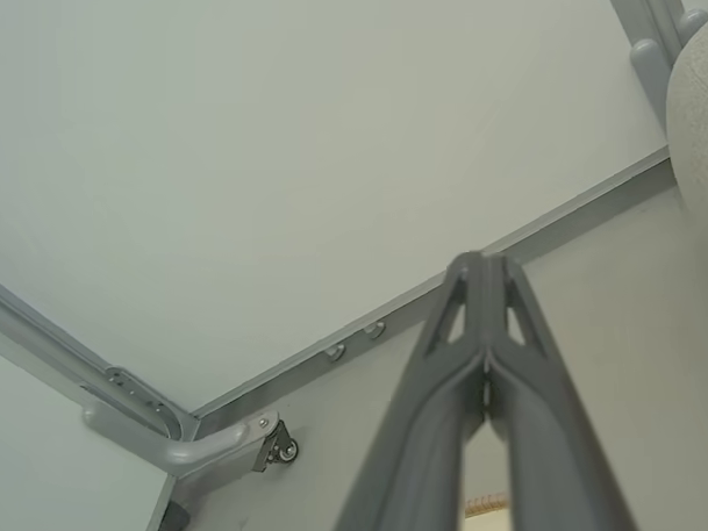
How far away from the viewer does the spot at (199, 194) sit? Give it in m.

Estimated at 0.805 m.

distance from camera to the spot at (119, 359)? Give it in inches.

Roughly 39.0 in.

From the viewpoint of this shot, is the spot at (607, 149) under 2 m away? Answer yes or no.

yes

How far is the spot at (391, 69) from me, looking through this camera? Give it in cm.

68.0 cm.

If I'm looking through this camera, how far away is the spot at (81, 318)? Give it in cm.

Around 94.4 cm.

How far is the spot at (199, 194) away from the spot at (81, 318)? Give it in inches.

Around 11.7 in, point to point.

